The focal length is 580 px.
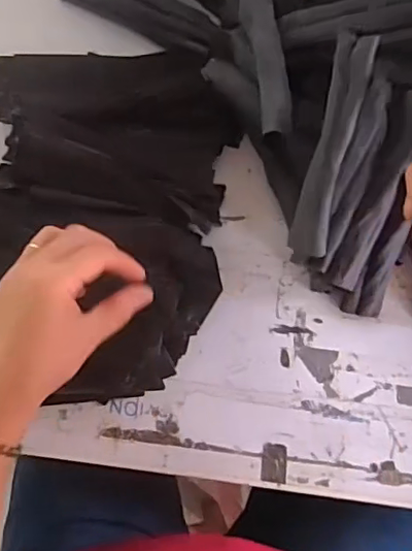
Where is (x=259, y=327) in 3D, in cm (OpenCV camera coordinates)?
(4.9, 4.9, 55.6)

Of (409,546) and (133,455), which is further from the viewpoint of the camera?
(409,546)

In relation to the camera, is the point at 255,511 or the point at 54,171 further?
the point at 255,511

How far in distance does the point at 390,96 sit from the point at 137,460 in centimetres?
39.1

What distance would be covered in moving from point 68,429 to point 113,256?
19.6 cm

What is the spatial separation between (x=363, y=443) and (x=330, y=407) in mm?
41

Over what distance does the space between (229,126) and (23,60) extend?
235 mm

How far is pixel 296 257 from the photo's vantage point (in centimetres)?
53.7

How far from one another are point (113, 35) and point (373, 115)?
0.29m

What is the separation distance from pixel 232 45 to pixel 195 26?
0.05 meters

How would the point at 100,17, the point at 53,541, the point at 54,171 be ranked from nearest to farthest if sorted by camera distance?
the point at 54,171
the point at 53,541
the point at 100,17

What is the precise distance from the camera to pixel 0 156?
569 mm

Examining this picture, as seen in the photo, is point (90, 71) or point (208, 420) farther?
point (90, 71)

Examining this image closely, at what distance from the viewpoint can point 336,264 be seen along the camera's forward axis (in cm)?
53.9

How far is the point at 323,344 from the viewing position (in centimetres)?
56.0

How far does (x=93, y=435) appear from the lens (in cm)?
50.9

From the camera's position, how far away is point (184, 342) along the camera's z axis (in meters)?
0.52

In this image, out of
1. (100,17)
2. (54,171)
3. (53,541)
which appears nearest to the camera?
(54,171)

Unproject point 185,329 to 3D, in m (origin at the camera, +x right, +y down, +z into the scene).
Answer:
(-0.019, 0.048, 0.524)

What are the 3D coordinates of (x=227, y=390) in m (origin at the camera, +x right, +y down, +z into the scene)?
(0.018, 0.105, 0.538)

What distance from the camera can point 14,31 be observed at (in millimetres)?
608

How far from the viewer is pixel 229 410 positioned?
0.53 m

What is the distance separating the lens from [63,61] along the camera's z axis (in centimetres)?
60.4
